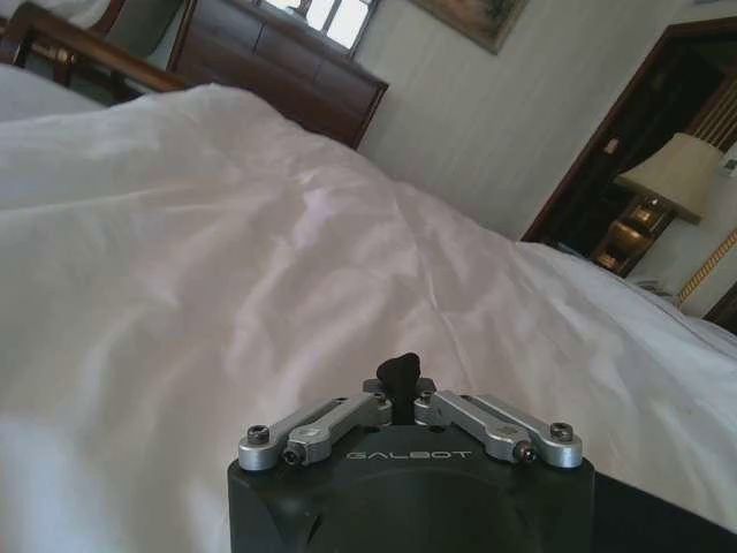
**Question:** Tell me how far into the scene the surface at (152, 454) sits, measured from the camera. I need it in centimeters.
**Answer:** 21.1 centimeters

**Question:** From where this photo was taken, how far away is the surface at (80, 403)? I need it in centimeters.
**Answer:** 21.4 centimeters

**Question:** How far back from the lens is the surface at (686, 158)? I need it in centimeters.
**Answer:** 204.1 centimeters

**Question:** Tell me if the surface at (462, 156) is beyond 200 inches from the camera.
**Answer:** no

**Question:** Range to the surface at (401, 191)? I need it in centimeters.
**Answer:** 117.8 centimeters

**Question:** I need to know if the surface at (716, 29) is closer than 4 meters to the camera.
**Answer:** yes

